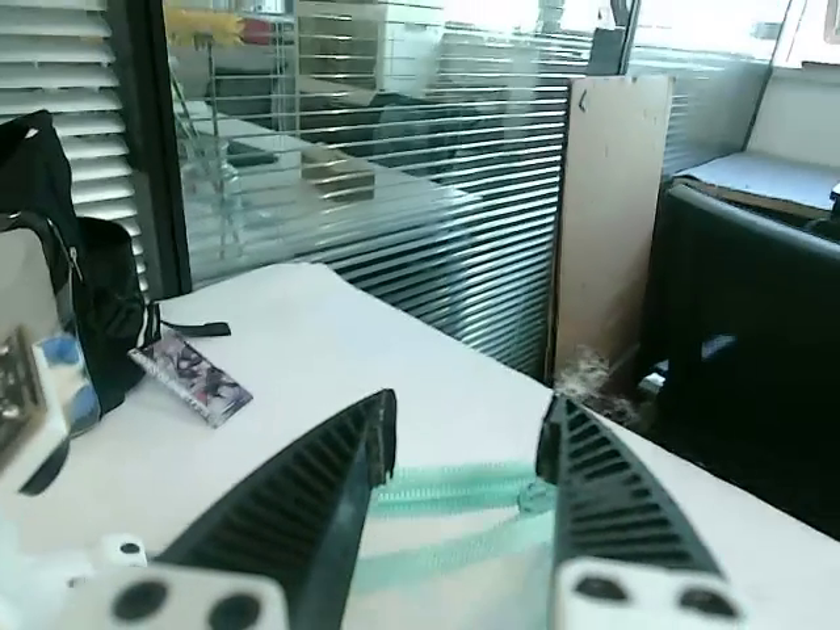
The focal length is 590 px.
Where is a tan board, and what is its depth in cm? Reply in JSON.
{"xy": [609, 225], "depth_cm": 126.0}
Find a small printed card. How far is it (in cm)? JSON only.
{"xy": [189, 373], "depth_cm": 50.7}
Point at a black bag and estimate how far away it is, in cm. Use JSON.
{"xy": [64, 301], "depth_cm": 42.6}
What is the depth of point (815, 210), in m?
1.279
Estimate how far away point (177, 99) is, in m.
0.645
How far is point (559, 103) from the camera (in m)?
1.141
